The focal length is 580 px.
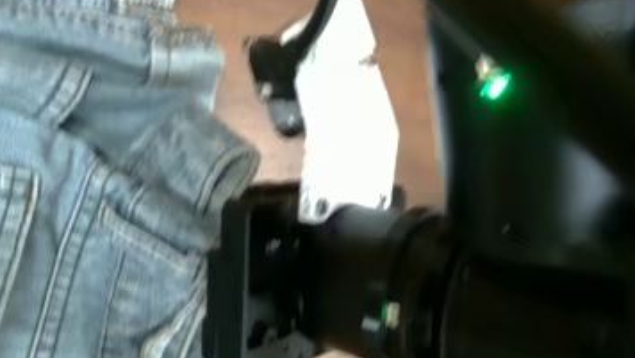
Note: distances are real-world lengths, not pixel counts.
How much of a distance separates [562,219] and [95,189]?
0.665 feet

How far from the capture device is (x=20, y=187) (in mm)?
239

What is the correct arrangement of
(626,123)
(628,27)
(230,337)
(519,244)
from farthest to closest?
(230,337), (519,244), (628,27), (626,123)

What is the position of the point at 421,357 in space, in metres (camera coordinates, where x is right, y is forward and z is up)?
(0.029, 0.165, -0.050)

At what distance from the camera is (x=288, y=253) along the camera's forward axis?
0.19 metres

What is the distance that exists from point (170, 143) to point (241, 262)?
0.12 m

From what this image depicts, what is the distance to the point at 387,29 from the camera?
390 millimetres

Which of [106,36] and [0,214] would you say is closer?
[0,214]

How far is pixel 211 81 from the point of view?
11.75 inches

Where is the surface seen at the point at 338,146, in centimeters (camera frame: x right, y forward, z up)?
(0.6, 19.5, 1.0)

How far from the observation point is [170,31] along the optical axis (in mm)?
283

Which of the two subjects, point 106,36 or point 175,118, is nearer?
point 106,36

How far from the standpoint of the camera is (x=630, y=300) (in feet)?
0.43

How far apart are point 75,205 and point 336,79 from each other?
0.14m

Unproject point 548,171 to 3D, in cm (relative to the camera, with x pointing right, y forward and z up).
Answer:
(4.8, 12.9, 0.1)

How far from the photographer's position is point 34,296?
0.25 metres

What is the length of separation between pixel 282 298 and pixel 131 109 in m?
0.14

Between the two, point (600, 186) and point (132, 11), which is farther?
point (132, 11)

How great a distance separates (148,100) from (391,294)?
0.17 m

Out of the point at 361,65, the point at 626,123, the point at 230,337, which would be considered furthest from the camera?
the point at 361,65

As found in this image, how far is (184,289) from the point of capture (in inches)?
11.47

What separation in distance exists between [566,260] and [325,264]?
0.07 meters

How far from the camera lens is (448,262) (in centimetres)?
16.1
